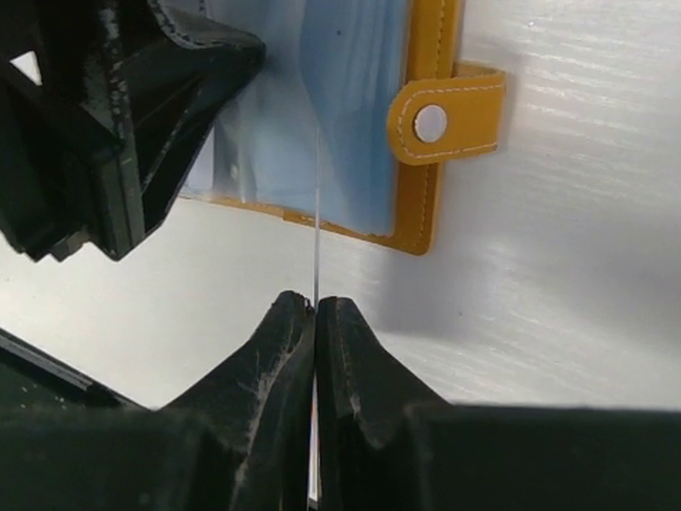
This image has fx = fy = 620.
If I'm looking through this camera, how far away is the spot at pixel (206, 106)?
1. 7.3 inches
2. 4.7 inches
1.

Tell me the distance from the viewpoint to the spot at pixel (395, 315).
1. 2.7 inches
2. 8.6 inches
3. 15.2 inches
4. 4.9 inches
2.

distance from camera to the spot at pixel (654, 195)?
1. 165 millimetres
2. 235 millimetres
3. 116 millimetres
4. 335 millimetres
1.

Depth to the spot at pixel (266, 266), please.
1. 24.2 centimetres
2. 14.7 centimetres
1.

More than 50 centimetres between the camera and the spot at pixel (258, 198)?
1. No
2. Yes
1.

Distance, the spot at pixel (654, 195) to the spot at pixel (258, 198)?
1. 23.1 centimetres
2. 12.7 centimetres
2.

